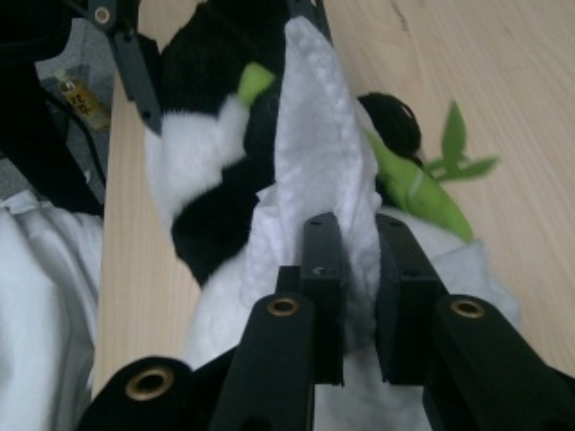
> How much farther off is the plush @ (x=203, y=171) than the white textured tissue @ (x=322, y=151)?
0.062 m.
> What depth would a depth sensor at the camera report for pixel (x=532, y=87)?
0.289 m.
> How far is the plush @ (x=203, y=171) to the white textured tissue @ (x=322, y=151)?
0.073 m.
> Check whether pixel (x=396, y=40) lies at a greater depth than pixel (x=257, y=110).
Yes.
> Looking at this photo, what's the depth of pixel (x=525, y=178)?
0.255 m.
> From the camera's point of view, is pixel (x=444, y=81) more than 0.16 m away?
Yes.
